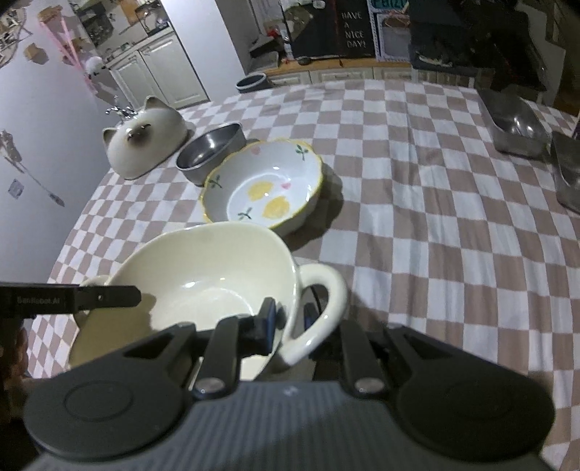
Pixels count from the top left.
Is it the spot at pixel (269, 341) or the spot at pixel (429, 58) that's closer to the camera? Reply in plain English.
Of the spot at pixel (269, 341) and the spot at pixel (429, 58), the camera is closer to the spot at pixel (269, 341).
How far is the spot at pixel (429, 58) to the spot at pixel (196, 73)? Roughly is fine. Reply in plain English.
The distance from the spot at pixel (429, 58) to the spot at pixel (196, 73) is 182 centimetres.
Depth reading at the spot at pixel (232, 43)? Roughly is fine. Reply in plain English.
The depth of the spot at pixel (232, 43) is 159 centimetres.
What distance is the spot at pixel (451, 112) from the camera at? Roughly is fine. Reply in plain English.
The spot at pixel (451, 112) sits 36 centimetres from the camera.
